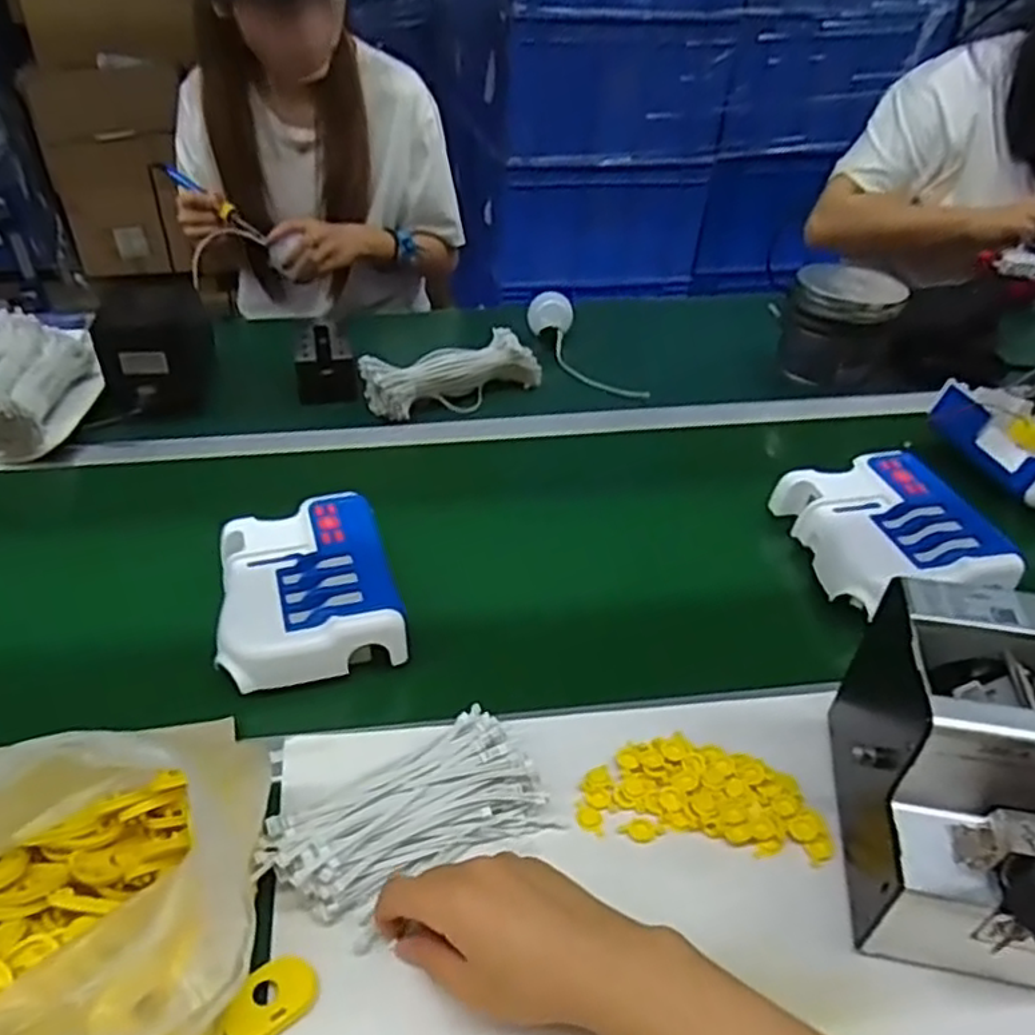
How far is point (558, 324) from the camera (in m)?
1.03
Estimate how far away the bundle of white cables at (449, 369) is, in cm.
97.6
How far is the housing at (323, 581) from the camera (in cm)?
66.5
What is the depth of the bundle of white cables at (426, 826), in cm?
52.0
